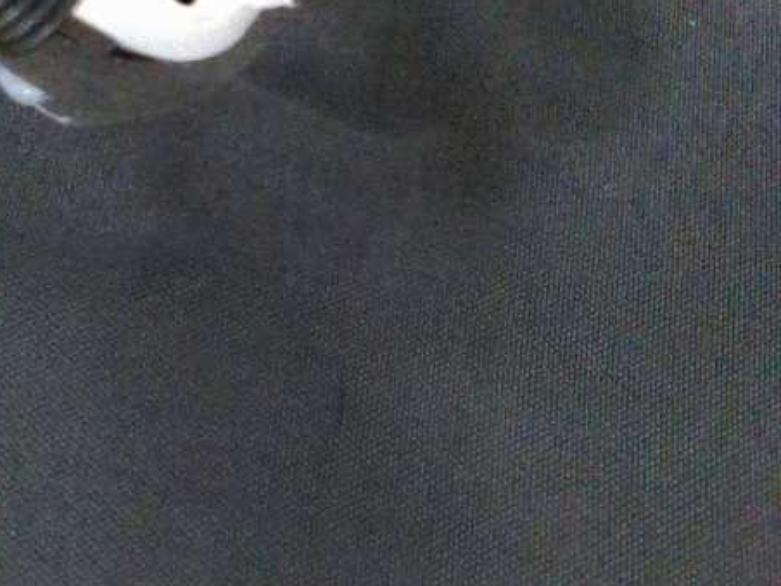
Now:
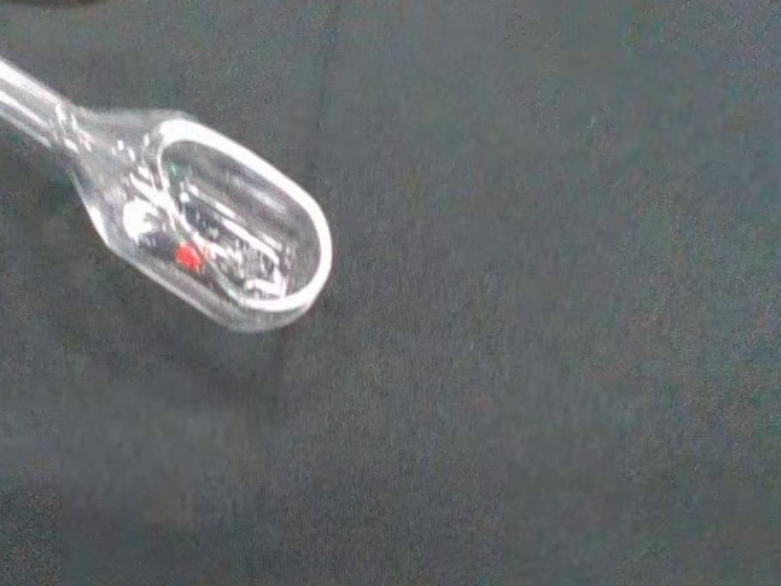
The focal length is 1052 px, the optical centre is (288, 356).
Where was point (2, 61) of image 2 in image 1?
out of view
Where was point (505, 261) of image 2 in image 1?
out of view
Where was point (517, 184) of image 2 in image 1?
out of view
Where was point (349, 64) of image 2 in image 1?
out of view
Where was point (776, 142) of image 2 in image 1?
out of view
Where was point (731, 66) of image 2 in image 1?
out of view
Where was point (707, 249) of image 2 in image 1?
out of view
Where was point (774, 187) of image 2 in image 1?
out of view
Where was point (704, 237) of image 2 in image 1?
out of view
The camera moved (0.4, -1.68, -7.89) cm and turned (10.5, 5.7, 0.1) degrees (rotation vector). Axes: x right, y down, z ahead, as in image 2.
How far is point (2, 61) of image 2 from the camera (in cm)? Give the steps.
Match in image 1: out of view, so can't triangulate
Depth ≈ 27.4 cm
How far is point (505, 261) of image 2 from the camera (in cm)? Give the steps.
Match in image 1: out of view, so can't triangulate
Depth ≈ 27.2 cm
